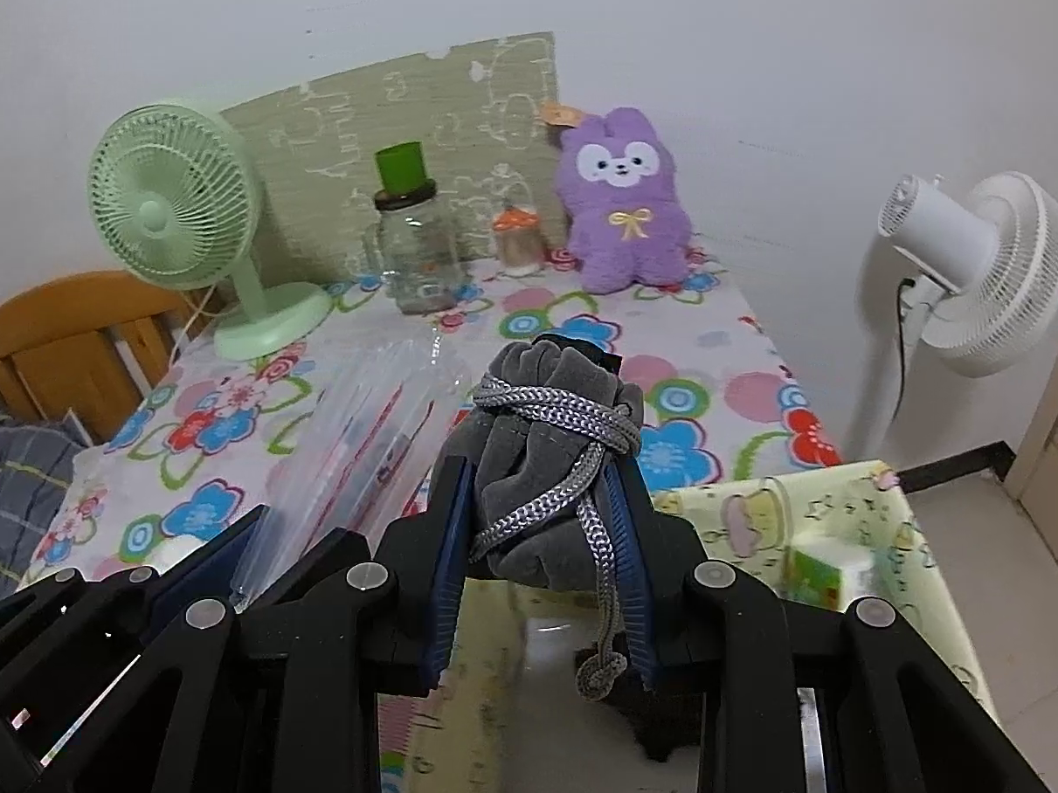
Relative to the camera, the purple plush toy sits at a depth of 55.9cm.
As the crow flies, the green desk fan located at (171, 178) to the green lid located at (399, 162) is 24.5cm.
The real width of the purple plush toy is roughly 12.2cm.
